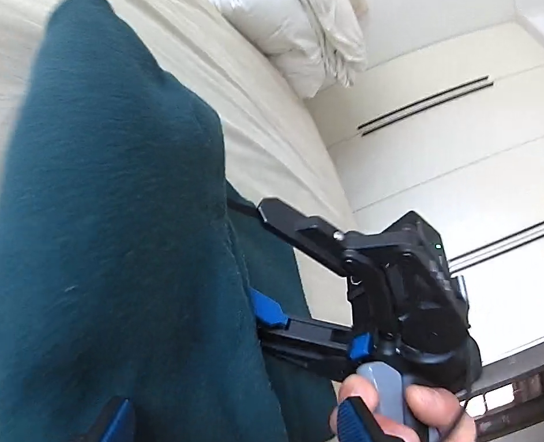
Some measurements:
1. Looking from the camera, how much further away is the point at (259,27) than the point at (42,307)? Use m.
0.96 m.
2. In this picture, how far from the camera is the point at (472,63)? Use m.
1.89 m.
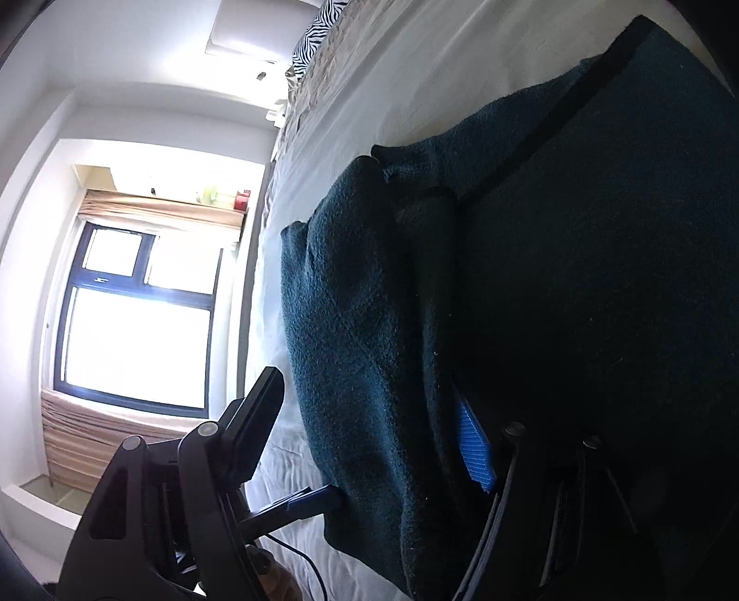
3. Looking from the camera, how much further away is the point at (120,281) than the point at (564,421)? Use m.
2.02 m.
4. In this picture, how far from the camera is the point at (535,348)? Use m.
0.10 m.
